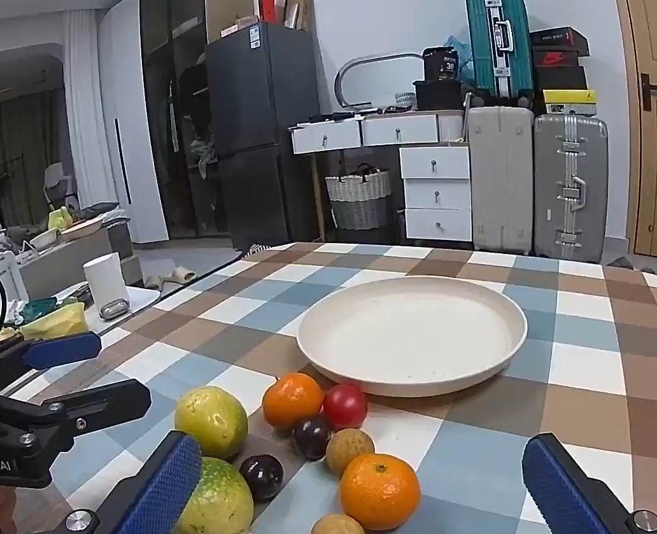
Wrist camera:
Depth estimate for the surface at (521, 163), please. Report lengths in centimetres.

The camera is 168.3 cm from the surface at (521, 163).

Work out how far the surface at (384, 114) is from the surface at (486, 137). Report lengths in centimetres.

About 56.0 cm apart.

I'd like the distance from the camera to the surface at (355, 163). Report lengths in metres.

2.683 m or so.

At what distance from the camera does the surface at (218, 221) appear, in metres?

Depth: 3.065 m.

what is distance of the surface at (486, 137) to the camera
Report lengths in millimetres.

The camera is 1732 mm from the surface at (486, 137).

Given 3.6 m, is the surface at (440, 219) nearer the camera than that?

yes

